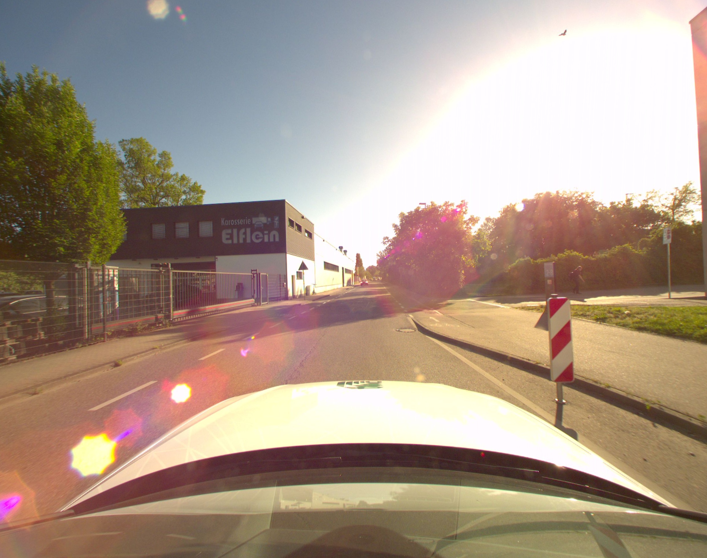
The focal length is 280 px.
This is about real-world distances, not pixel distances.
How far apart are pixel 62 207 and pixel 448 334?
1011 centimetres

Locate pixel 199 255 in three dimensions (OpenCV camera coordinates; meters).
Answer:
(-13.03, -2.01, 23.43)

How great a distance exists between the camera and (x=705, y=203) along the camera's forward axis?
35.9ft

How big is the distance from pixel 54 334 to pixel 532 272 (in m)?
24.5

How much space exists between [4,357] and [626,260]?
31318 mm

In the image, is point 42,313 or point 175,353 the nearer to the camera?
point 175,353

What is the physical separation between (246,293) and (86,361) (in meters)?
17.6

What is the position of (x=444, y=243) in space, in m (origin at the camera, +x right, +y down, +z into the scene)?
(7.23, -2.79, 21.59)

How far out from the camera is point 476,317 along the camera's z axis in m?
10.2

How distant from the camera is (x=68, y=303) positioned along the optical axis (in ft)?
22.3

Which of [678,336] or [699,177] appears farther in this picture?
[699,177]

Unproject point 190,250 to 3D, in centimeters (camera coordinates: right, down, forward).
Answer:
(-1388, -238, 2356)

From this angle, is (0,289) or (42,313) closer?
(0,289)

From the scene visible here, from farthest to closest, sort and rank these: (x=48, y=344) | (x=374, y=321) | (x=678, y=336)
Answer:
(x=374, y=321), (x=48, y=344), (x=678, y=336)

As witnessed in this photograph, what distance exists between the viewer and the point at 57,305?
24.2 ft

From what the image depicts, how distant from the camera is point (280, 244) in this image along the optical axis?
74.8ft

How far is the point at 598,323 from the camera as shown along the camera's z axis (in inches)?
299

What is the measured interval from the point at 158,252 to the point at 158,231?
1853mm

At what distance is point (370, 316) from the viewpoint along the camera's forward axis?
11.7 meters

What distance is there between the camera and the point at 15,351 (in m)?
6.15

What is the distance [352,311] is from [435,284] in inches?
440

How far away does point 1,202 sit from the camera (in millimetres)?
5993

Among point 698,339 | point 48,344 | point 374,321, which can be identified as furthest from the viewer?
point 374,321
